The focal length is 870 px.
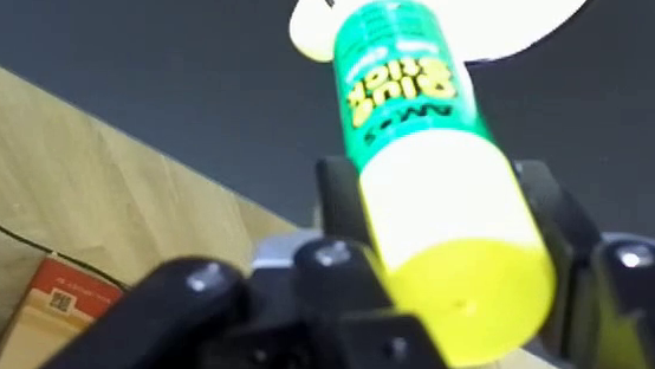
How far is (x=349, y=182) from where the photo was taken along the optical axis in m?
0.156

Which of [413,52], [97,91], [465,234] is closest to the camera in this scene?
[465,234]

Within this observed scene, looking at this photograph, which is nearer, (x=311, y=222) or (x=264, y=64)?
(x=264, y=64)

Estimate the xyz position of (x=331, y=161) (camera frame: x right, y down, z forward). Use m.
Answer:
(0.001, -0.004, 0.163)

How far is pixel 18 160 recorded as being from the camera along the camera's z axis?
1394mm

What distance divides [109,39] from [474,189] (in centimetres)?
27.7

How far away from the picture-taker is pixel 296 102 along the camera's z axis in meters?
0.405

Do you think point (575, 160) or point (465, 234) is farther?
point (575, 160)

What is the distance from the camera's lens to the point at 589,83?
39.1 centimetres

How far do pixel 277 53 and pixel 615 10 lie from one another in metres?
0.146

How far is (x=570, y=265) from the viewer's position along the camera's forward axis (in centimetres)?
13.8

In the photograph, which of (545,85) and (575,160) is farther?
(575,160)

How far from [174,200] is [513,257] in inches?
52.04

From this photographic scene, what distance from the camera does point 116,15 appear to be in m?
0.380

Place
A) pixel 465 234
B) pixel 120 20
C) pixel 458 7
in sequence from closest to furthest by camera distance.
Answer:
pixel 465 234
pixel 458 7
pixel 120 20

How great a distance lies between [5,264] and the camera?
5.109 ft

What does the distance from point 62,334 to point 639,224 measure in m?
1.229

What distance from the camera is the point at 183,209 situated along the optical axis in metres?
1.449

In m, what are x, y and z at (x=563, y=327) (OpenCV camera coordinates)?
(0.038, 0.023, 0.144)

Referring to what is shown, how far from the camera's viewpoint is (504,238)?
143 millimetres

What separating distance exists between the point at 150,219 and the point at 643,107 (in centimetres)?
115.9

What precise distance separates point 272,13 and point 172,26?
0.152 ft

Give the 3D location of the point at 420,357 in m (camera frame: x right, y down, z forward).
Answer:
(0.010, 0.019, 0.098)
